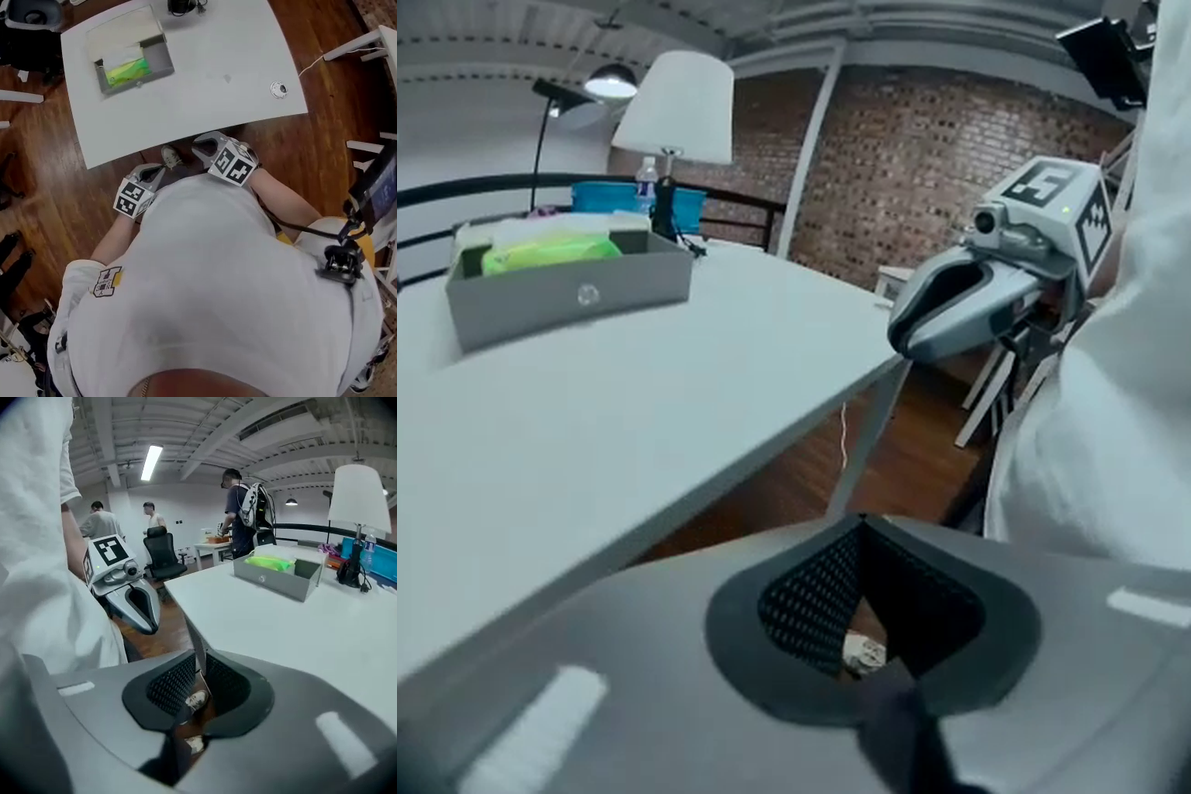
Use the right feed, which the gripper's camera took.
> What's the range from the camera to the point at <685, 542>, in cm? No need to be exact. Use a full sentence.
Looking through the camera, the point at <685, 542> is about 83 centimetres away.
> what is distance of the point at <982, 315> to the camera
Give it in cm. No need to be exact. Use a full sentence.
Measured from the camera, the point at <982, 315> is 13 centimetres away.
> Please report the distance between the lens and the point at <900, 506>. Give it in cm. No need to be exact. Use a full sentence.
The z-distance from the camera to the point at <900, 506> is 100 centimetres.
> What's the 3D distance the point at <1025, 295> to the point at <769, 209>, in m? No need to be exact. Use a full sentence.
As the crow flies, the point at <1025, 295> to the point at <769, 209> is 2.47 metres.
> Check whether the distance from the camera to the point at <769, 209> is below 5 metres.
yes
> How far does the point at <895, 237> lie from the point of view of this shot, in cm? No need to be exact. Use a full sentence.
The range from the camera to the point at <895, 237> is 175 centimetres.
